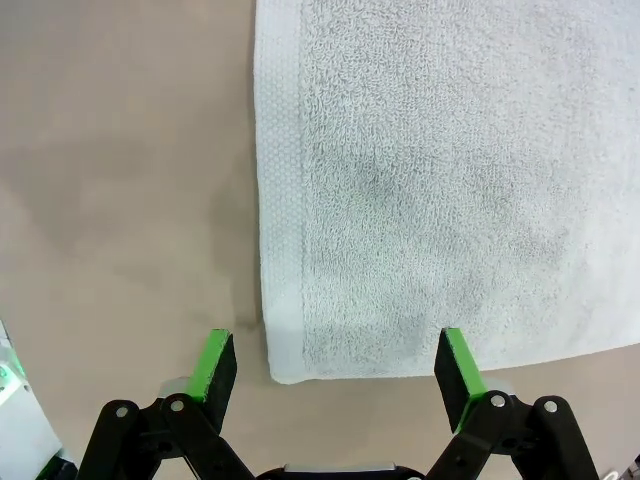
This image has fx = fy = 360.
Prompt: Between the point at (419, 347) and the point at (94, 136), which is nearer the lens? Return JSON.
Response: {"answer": "point at (94, 136)"}

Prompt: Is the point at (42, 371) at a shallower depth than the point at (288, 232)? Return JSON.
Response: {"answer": false}

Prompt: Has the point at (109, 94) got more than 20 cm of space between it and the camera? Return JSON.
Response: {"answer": false}

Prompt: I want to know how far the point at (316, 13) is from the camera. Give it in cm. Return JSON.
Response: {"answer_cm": 11}

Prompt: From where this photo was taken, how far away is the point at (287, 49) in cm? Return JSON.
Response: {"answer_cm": 11}

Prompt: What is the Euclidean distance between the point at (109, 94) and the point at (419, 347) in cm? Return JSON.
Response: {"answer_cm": 17}

